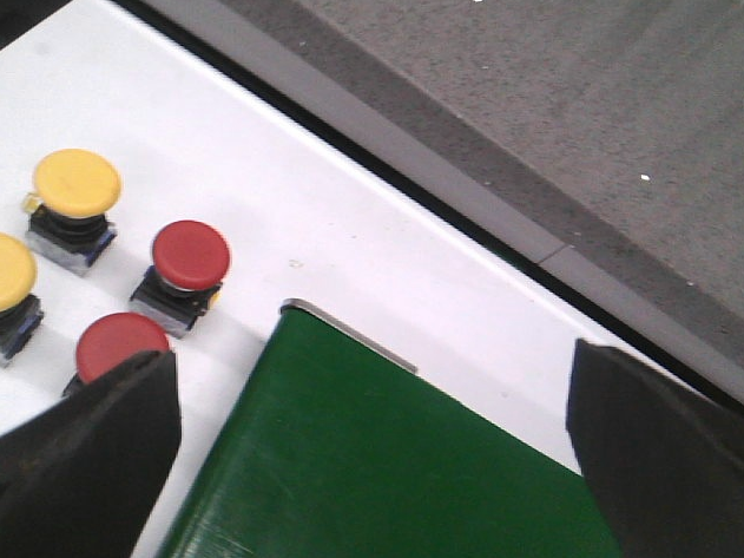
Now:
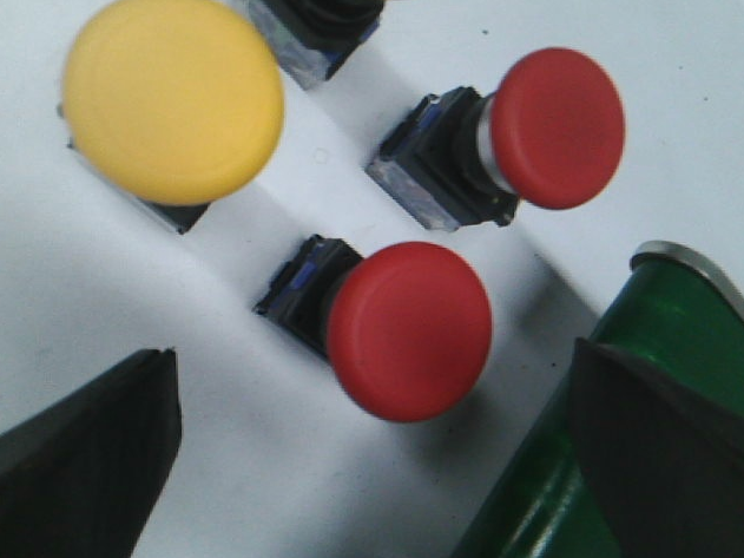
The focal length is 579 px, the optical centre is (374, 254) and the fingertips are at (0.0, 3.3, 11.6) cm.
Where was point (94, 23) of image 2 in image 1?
out of view
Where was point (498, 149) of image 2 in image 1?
[159, 268]
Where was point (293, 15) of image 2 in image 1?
[56, 238]
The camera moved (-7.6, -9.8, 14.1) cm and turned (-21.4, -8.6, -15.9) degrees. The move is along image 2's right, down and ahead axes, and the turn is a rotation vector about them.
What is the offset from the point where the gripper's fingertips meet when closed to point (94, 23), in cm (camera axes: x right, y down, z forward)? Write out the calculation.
Match in image 1: out of view, so can't triangulate
Depth ≈ 10.1 cm
Right of the camera = (x - centre x) * depth / focal length = (94 - 374) * 10.1 / 579 = -4.9 cm
Down from the camera = (y - centre y) * depth / focal length = (23 - 254) * 10.1 / 579 = -4.0 cm
Offset = (right, down, depth) - fingertips = (-4.9, -4.0, 10.1) - (0.0, 3.3, 11.6) = (-4.9, -7.3, -1.5) cm
Between the fingers? no
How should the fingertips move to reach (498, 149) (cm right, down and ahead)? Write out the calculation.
Match in image 1: (159, 268)
Lens distortion: small
Corrected for the turn = (159, 268) rotated by (21.4, 8.6, 15.9) degrees = (276, -2)
Parallax in x = 276 - 498 = -222 px
Pixels from centre = 276 - 374 = -98 px
Depth = (focal length * move right - pixels from centre * move ahead) / parallax = (579 * (-7.6) - (-98) * 14.1) / (-222) = (-4400.4 - (-1381.8)) / (-222) = -3018.6 / (-222) = 13.6 cm
Right of the camera = (x - centre x) * depth / focal length = (498 - 374) * 13.6 / 579 = 2.9 cm
Down from the camera = (y - centre y) * depth / focal length = (149 - 254) * 13.6 / 579 = -2.5 cm
Offset = (right, down, depth) - fingertips = (2.9, -2.5, 13.6) - (0.0, 3.3, 11.6) = (2.9, -5.8, 2.0) cm
Between the fingers? no
